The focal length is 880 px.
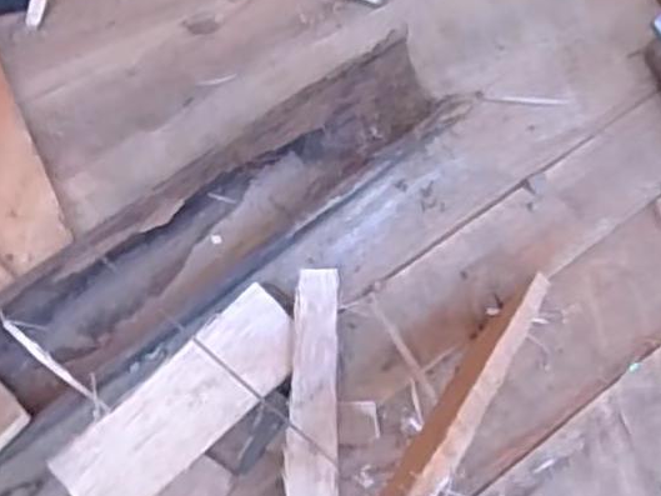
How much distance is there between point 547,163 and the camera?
2.355ft

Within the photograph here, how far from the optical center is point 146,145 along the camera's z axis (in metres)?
0.715

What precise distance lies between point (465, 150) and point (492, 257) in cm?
9.9

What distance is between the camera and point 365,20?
788 mm

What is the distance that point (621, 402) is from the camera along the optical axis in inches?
24.50

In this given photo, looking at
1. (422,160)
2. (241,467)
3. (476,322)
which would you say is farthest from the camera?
(422,160)

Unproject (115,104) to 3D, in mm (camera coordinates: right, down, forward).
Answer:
(-180, -120, 733)

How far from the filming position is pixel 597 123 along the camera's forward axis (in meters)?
0.740

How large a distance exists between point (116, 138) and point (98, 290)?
6.14 inches

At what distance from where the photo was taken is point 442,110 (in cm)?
67.8

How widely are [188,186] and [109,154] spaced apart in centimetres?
11.1

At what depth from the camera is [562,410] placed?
0.619m

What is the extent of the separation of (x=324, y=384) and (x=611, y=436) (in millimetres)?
199

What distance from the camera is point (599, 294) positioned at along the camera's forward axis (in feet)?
2.190

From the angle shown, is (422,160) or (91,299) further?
(422,160)

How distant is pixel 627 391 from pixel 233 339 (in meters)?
0.278

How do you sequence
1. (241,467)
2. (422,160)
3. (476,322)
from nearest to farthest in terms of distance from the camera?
(241,467), (476,322), (422,160)

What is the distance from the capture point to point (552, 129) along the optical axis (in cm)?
73.3

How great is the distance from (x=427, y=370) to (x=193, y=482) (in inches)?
7.00

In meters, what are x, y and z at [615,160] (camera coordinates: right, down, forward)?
(0.234, -0.072, 0.727)

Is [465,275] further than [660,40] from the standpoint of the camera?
No

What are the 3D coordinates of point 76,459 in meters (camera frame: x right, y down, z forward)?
(-0.156, 0.130, 0.547)

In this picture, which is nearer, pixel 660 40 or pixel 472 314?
pixel 472 314
